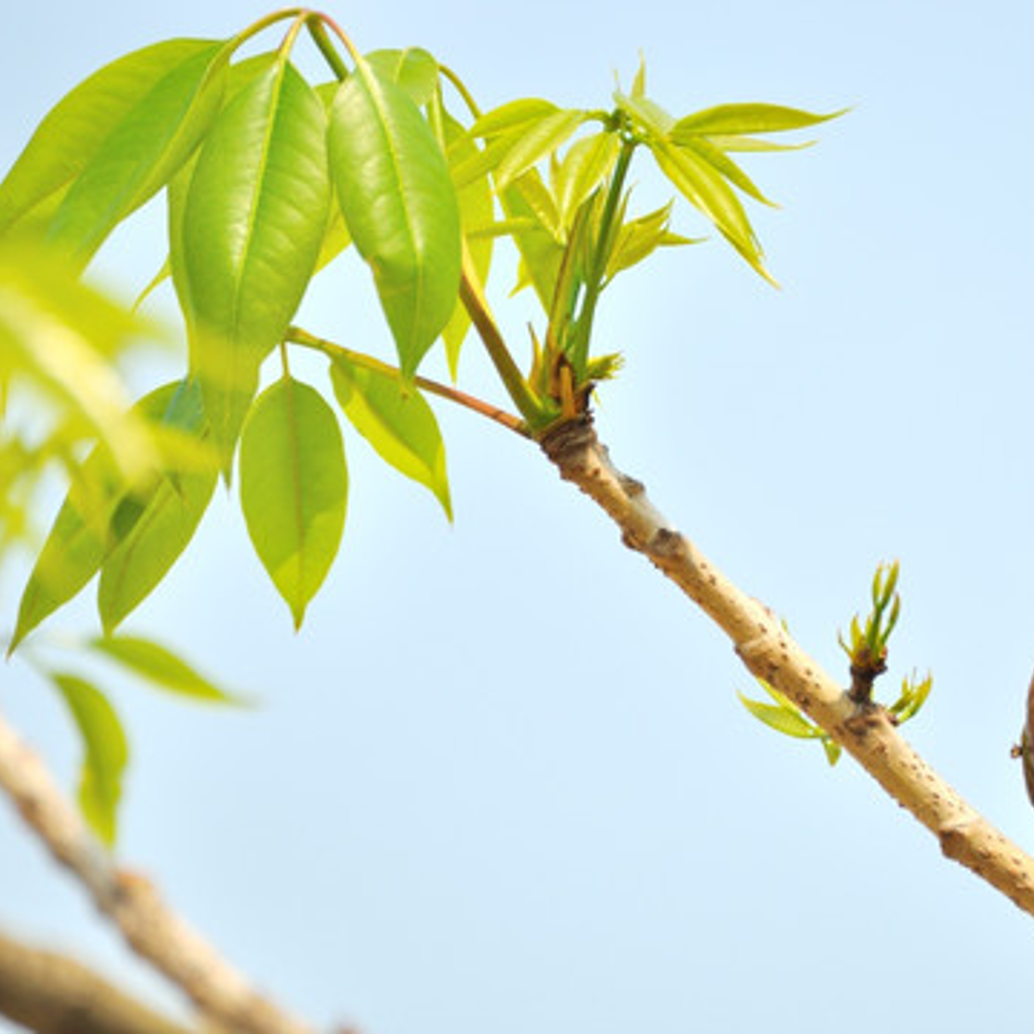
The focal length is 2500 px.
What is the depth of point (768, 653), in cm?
54.6
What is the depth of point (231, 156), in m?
0.497
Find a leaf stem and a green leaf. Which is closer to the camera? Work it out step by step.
Leaf stem: at (417, 380), depth ≈ 55.6 cm
Green leaf: at (251, 239), depth ≈ 48.8 cm
Comparison: 48.8 < 55.6
Answer: green leaf
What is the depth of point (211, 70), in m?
0.520
